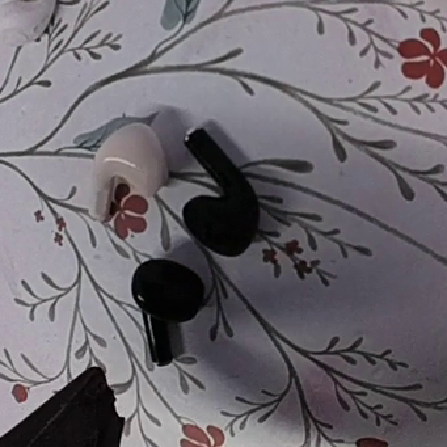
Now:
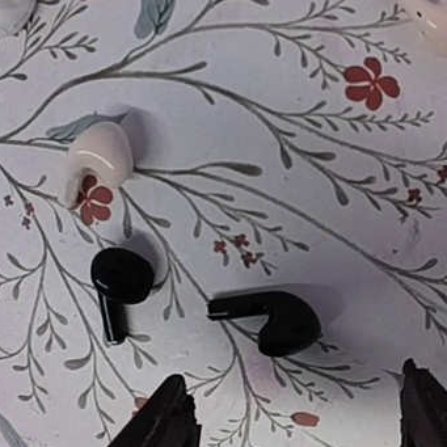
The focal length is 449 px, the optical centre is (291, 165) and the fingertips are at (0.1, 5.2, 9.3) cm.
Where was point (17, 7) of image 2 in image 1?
[36, 9]
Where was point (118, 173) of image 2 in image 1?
[151, 180]
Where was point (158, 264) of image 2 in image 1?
[204, 276]
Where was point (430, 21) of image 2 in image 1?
out of view
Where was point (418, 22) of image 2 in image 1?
out of view
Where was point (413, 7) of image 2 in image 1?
out of view
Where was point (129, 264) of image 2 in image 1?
[174, 277]
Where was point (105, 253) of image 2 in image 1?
[146, 266]
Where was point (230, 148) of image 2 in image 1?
[275, 143]
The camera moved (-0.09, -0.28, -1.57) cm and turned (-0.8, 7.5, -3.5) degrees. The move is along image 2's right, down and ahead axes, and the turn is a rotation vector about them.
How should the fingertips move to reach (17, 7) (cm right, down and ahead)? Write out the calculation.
In image 1: (36, 9)
Lens distortion: too large to triangulate
Estimated depth ≈ 11.8 cm
Right of the camera ≈ -8.7 cm
Down from the camera ≈ -5.0 cm
Offset = (right, down, depth) − fingertips = (-8.7, -5.0, 11.8) − (0.1, 5.2, 9.3) = (-8.8, -10.2, 2.5) cm
Between the fingers? no
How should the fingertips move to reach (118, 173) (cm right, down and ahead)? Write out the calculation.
In image 1: (151, 180)
Lens distortion: too large to triangulate
Estimated depth ≈ 11.3 cm
Right of the camera ≈ -4.6 cm
Down from the camera ≈ 0.2 cm
Offset = (right, down, depth) − fingertips = (-4.6, 0.2, 11.3) − (0.1, 5.2, 9.3) = (-4.7, -5.0, 2.0) cm
Between the fingers? no
